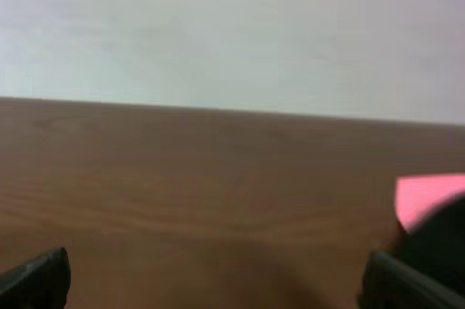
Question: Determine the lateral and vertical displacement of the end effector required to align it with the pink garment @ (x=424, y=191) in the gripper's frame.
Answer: 11.2 in to the right, 5.2 in down

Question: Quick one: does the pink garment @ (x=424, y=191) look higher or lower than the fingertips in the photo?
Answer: higher

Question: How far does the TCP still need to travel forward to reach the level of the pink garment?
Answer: 11.2 in

